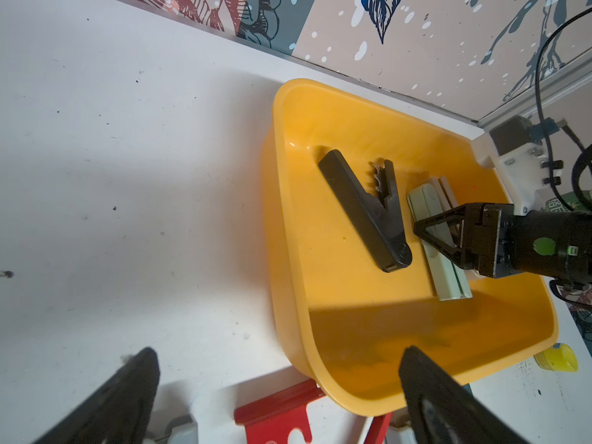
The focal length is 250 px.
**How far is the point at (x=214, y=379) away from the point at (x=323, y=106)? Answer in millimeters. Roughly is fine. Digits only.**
242

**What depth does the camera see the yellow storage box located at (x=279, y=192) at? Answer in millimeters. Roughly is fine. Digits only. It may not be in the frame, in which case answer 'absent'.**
174

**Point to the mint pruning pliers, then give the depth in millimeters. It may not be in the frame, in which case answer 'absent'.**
absent

